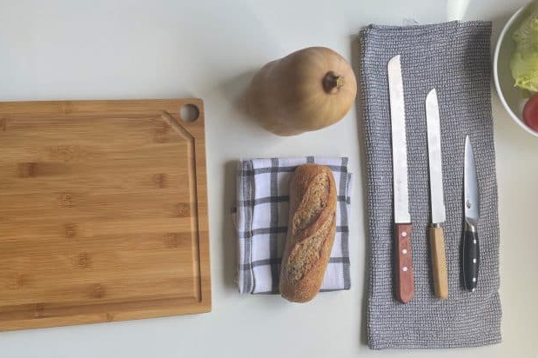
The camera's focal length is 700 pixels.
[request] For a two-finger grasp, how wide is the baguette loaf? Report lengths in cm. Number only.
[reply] 5.8
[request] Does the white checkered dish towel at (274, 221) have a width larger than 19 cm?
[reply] no
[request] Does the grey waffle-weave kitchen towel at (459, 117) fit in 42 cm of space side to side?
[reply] yes
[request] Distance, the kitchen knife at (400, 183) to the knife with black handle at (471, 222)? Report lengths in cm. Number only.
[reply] 11.2
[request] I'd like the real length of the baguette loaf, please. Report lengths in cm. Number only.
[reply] 17.1
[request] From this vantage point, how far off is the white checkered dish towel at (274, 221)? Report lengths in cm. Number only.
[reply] 90.7
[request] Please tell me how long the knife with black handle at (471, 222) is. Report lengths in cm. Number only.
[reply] 20.7
